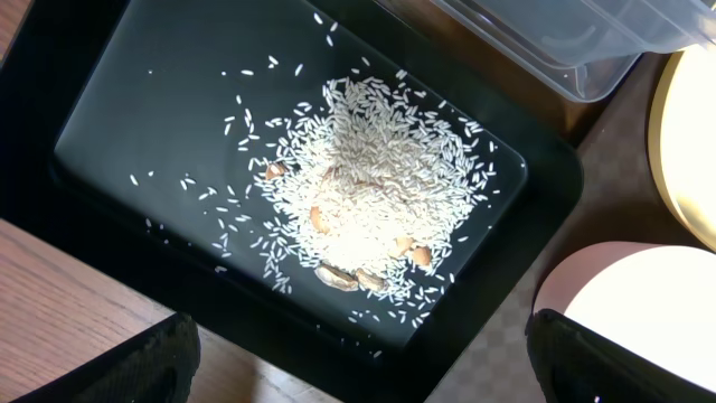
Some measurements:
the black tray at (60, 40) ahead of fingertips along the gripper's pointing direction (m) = 0.12
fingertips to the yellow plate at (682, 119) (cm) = 25
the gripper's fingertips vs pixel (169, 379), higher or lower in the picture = higher
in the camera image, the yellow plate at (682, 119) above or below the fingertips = above
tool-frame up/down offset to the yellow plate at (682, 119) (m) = 0.02 up
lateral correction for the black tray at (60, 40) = left
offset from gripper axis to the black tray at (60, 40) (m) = 0.15 left, 0.07 up
